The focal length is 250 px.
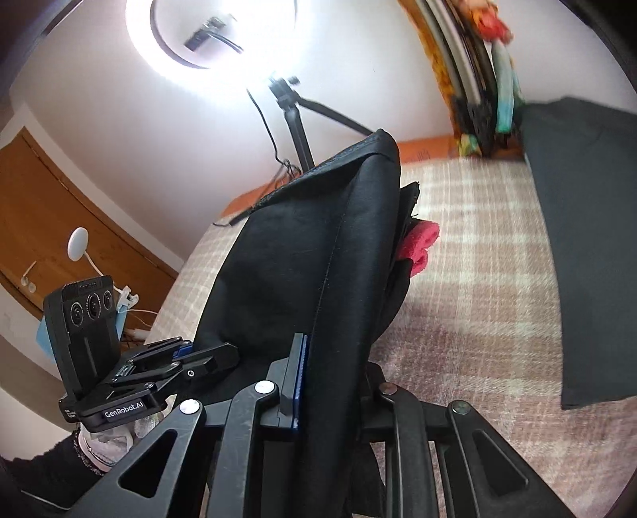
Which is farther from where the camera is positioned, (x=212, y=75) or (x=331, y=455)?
(x=212, y=75)

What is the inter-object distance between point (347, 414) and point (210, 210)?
0.850 m

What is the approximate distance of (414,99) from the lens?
0.265 meters

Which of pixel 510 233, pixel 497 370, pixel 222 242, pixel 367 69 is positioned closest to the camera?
pixel 497 370

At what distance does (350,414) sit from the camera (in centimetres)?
7.7

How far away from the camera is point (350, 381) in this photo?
82 millimetres

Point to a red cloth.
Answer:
(420, 247)

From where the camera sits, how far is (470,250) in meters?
0.178

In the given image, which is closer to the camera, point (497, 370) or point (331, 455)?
point (331, 455)

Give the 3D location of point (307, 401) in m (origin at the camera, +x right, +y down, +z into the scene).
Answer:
(-0.004, 0.049, 0.084)

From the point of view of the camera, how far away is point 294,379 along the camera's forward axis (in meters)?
0.085

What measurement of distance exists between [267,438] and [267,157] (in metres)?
0.523

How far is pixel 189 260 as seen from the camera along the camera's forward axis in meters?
0.591

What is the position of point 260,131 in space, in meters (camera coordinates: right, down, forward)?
(-0.116, -0.286, 0.424)

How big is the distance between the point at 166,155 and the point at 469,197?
784mm

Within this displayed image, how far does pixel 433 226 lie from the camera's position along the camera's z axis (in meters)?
0.125

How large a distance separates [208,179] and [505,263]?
0.720 meters

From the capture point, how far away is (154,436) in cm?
4.7

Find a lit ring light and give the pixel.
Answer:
(216, 33)
